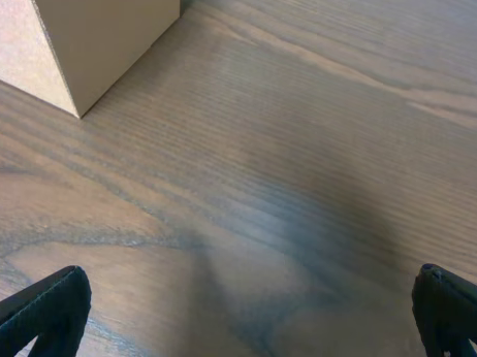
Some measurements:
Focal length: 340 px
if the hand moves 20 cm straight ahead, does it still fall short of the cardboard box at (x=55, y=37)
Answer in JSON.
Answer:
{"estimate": false}
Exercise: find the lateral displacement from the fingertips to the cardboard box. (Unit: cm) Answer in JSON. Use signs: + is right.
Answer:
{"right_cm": -10.1}
